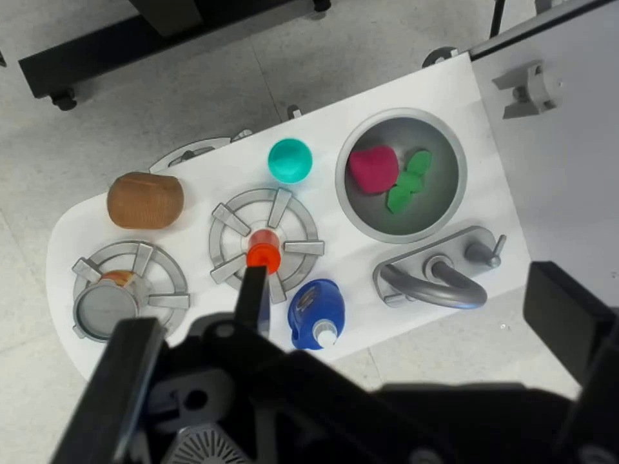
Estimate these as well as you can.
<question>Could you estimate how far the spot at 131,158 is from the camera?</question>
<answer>98.0 cm.</answer>
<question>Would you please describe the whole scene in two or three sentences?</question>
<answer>A white toy kitchen countertop with rounded corners is seen from above, standing on a pale floor, with dark gripper parts in the foreground. It has two grey burners on the left and a grey sink with a faucet on the right. Several items are on it, including a brown rounded object, a teal cup, a blue bottle with a white cap, and pink and green objects in the sink.</answer>
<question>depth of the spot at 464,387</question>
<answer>9.8 cm.</answer>
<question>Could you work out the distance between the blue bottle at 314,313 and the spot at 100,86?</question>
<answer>72.9 cm.</answer>
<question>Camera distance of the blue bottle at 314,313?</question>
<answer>49.6 cm.</answer>
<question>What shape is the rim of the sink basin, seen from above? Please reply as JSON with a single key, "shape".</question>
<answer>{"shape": "circle"}</answer>
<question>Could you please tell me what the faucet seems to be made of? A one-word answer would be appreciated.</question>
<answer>Metal</answer>
